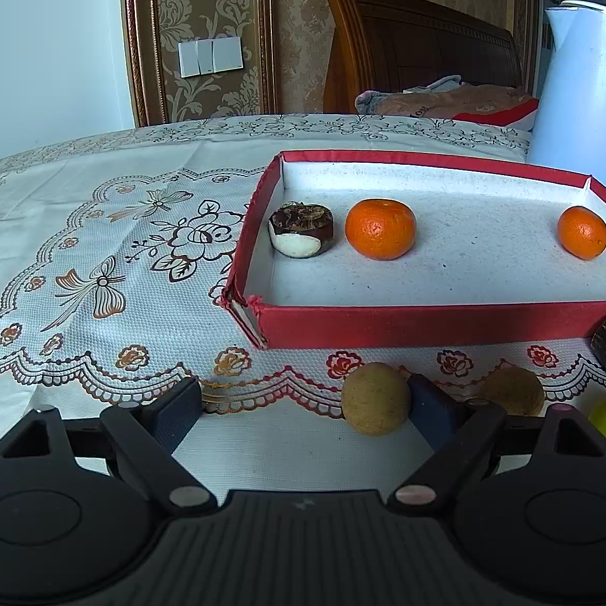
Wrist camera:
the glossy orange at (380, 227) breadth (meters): 0.044
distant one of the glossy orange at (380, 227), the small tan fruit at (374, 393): glossy orange
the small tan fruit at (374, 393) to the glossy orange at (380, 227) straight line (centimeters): 11.8
